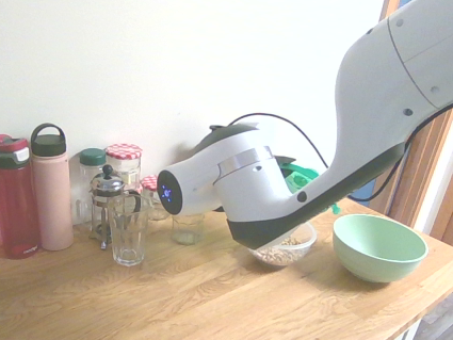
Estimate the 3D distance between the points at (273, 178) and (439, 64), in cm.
24.0
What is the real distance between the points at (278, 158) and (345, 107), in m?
0.37
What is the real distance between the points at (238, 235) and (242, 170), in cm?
9.1
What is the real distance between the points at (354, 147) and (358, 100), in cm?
5.2
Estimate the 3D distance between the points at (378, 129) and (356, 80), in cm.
5.6
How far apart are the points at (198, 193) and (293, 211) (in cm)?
14.1
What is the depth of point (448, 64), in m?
0.37
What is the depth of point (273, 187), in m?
0.57
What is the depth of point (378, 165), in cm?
45.4
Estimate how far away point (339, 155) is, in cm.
47.3
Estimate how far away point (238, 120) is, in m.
0.73
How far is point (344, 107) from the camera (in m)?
0.45
